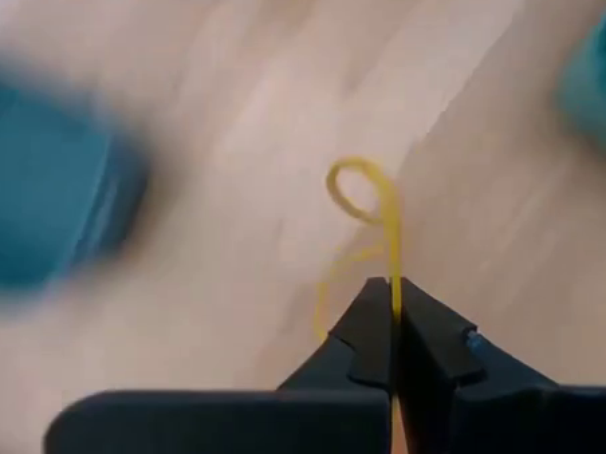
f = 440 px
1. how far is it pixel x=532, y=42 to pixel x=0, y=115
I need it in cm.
Around 31.2 centimetres.
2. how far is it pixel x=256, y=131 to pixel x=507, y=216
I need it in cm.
Around 15.1 centimetres.
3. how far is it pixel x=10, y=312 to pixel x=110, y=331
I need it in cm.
Around 6.2 centimetres.
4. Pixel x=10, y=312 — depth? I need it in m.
The camera is 0.272 metres from pixel x=10, y=312.
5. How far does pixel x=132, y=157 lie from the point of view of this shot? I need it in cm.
That's 24.2 centimetres.
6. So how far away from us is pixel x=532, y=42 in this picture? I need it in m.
About 0.234 metres from the camera.
